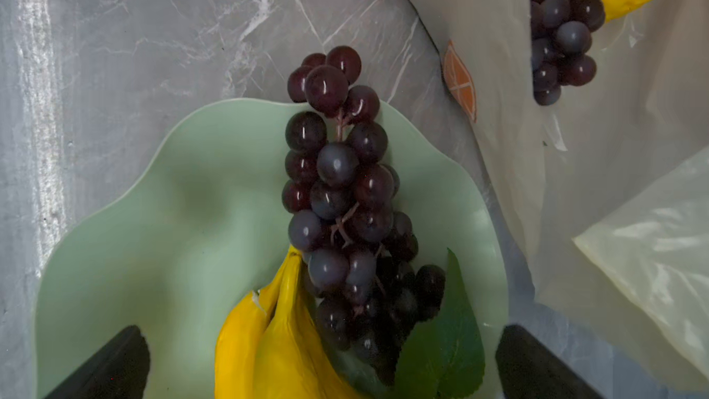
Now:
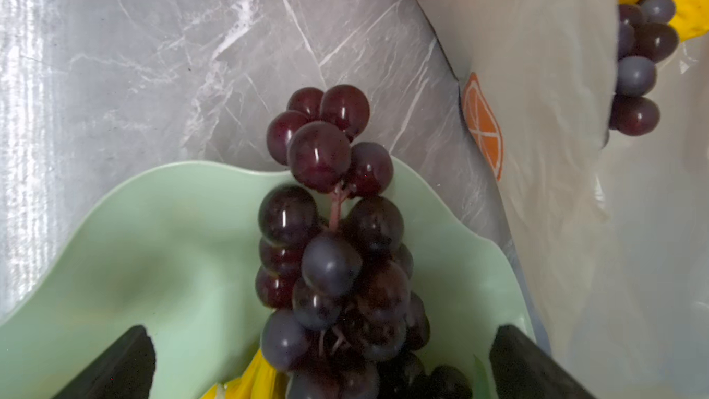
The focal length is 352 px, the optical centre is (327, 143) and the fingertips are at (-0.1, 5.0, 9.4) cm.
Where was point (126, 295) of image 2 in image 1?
[187, 211]
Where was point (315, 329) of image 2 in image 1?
[327, 218]
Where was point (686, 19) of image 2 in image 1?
out of view
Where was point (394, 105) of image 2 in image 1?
[384, 76]
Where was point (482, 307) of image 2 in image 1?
[453, 218]
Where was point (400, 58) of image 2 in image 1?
[388, 38]
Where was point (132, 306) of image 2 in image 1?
[190, 222]
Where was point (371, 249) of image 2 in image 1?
[365, 155]
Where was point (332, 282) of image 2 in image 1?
[338, 172]
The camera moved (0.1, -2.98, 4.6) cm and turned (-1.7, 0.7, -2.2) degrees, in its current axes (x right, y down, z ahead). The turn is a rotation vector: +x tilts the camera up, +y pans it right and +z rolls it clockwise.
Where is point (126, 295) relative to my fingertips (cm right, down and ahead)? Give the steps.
Same point in image 1: (187, 211)
Lens distortion: small
Without the rotation = (187, 211) rotated by (1.7, -0.7, 2.2) degrees = (180, 195)
Disparity in y = 195 - 295 = -100 px
Pixels from centre = 195 - 143 = 52 px
Depth = (focal length * move down - pixels from centre * move ahead) / disparity = (352 * (-2.98) - 52 * 4.6) / (-100) = (-1048.96 - 239.2) / (-100) = -1288.16 / (-100) = 12.9 cm
Right of the camera: about -7.4 cm
Down from the camera: about 5.2 cm
Offset = (right, down, depth) - fingertips = (-7.4, 5.2, 12.9) - (-0.1, 5.0, 9.4) = (-7.3, 0.2, 3.5) cm
Between the fingers? no
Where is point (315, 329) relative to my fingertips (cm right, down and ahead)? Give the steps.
Same point in image 1: (327, 218)
Lens distortion: small
Without the rotation = (327, 218) rotated by (1.7, -0.7, 2.2) degrees = (320, 207)
Disparity in y = 207 - 329 = -122 px
Pixels from centre = 207 - 143 = 64 px
Depth = (focal length * move down - pixels from centre * move ahead) / disparity = (352 * (-2.98) - 64 * 4.6) / (-122) = (-1048.96 - 294.4) / (-122) = -1343.36 / (-122) = 11.0 cm
Right of the camera: about -0.4 cm
Down from the camera: about 5.4 cm
Offset = (right, down, depth) - fingertips = (-0.4, 5.4, 11.0) - (-0.1, 5.0, 9.4) = (-0.3, 0.4, 1.6) cm
Between the fingers? maybe
